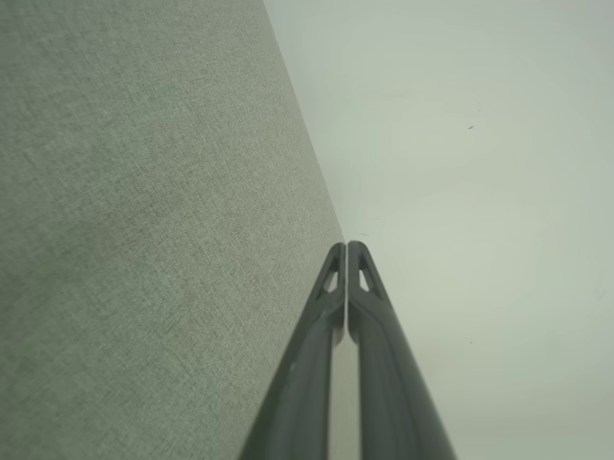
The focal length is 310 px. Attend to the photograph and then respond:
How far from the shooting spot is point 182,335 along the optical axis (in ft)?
0.616

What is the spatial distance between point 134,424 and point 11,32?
186mm

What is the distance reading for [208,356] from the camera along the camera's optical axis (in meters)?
0.201

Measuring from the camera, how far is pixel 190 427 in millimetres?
180

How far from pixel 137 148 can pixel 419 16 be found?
0.414 m

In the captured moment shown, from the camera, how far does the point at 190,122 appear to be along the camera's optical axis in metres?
0.231

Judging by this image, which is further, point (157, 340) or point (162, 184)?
point (162, 184)

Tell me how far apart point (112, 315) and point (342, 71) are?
0.445 m

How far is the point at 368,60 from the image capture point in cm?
45.3

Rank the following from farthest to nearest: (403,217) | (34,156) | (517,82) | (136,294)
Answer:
(403,217)
(517,82)
(136,294)
(34,156)

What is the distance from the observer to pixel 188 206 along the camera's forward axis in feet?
0.695

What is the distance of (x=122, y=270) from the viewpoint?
16.5 cm

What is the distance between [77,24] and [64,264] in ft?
0.408

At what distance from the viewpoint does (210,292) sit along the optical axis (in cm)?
21.3

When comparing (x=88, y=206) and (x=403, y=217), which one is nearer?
(x=88, y=206)

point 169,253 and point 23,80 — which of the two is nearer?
point 23,80

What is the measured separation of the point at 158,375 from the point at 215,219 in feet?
0.352

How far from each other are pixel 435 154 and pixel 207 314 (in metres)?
0.415

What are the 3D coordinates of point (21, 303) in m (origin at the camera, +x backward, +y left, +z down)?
(-0.128, 0.112, 0.029)

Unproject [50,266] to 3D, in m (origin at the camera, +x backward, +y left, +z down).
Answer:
(-0.139, 0.108, 0.015)

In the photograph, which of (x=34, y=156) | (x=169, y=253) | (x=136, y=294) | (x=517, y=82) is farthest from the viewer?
(x=517, y=82)

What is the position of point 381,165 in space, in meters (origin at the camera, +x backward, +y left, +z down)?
(-0.504, -0.123, -0.107)

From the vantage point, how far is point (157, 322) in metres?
0.176
